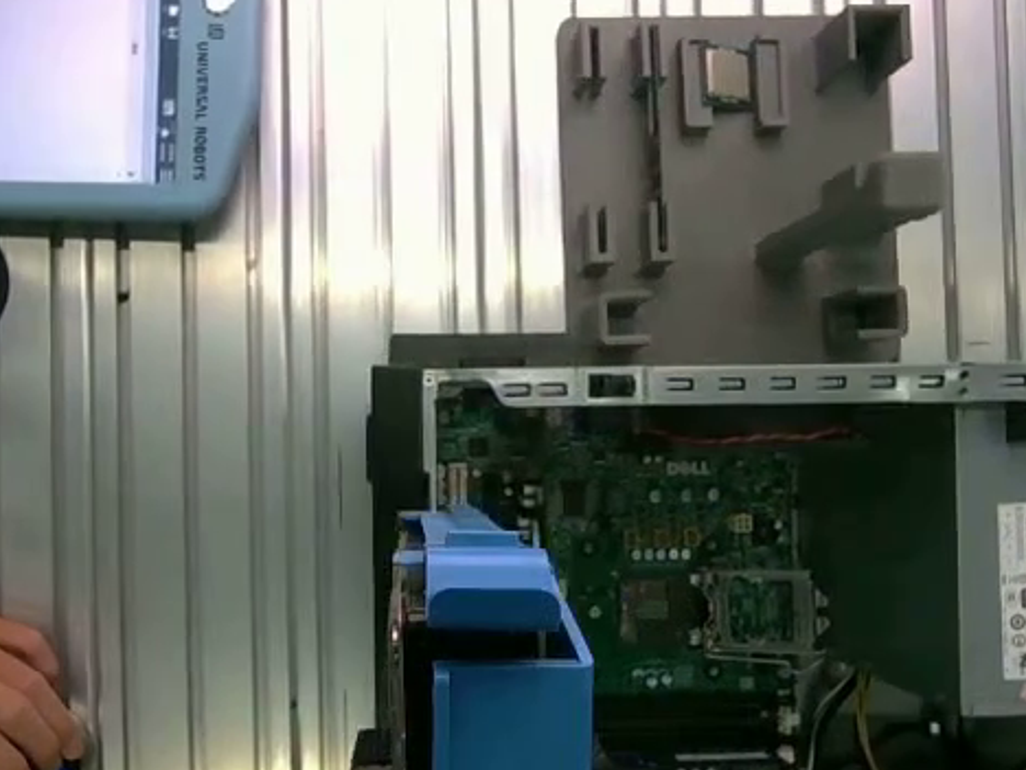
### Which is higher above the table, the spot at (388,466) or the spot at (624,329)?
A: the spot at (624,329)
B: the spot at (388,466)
B: the spot at (388,466)

